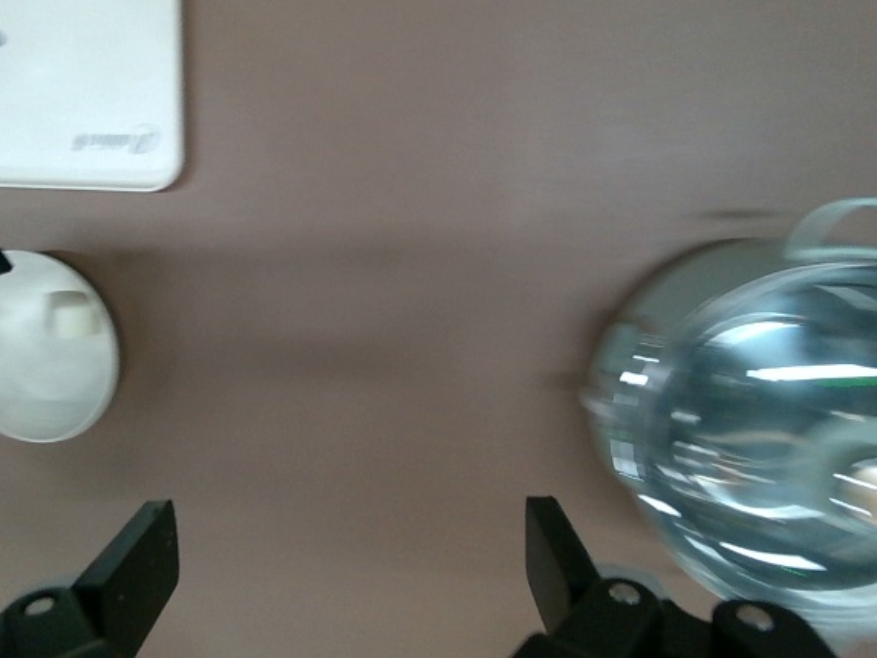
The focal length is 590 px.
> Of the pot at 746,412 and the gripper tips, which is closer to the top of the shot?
the pot at 746,412
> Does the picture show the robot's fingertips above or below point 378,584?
above
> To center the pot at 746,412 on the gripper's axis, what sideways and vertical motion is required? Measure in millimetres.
279 millimetres to the right and 61 millimetres down
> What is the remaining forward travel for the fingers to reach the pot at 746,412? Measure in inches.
10.5 inches
